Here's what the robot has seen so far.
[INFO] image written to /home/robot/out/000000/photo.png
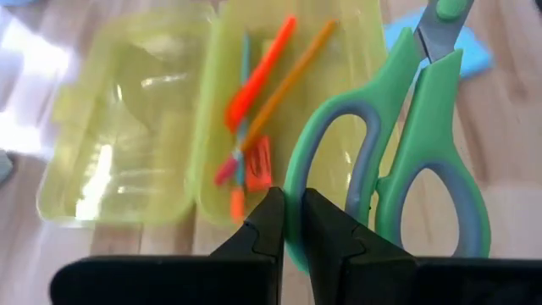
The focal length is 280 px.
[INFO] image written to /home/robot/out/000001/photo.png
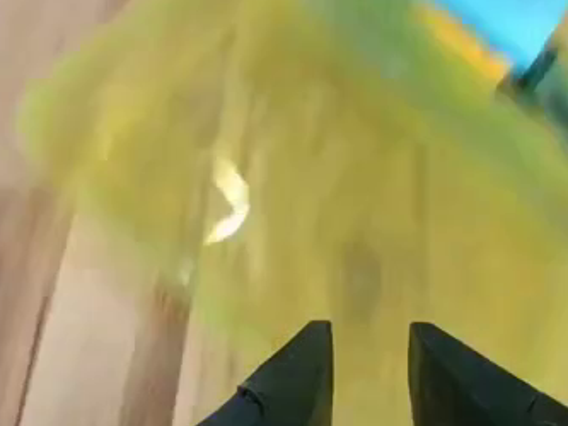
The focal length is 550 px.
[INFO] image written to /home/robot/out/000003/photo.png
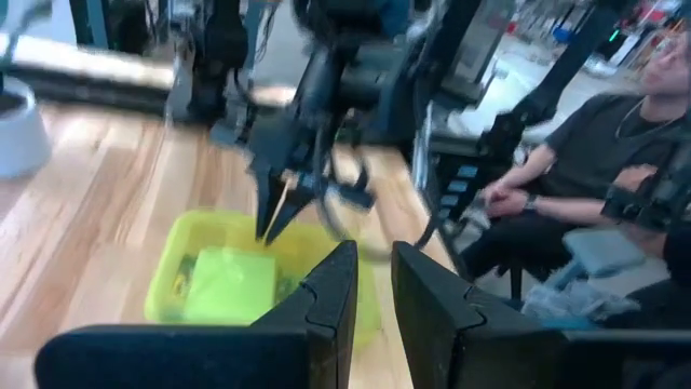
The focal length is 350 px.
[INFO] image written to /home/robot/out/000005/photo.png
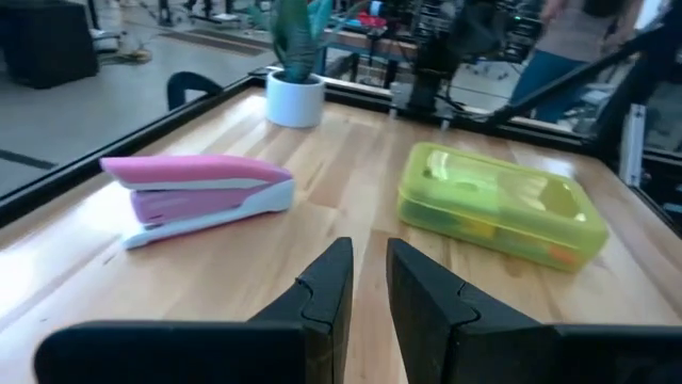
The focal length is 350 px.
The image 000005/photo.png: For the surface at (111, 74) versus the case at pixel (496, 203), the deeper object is the surface at (111, 74).
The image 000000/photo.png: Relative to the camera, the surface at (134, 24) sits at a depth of 0.310 meters.
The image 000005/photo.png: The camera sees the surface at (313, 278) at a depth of 0.076 meters.
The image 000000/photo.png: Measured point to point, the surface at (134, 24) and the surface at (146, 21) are 0.014 meters apart.
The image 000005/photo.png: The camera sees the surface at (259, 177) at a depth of 0.343 meters.
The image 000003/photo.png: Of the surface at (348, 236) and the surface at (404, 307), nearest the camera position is the surface at (404, 307).
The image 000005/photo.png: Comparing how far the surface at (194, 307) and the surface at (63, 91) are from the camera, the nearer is the surface at (194, 307).
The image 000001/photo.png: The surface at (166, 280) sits 0.196 meters from the camera.
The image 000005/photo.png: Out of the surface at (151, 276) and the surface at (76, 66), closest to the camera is the surface at (151, 276).
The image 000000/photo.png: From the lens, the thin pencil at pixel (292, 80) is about 0.246 meters away.
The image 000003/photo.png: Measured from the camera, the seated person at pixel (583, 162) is 1.199 meters away.
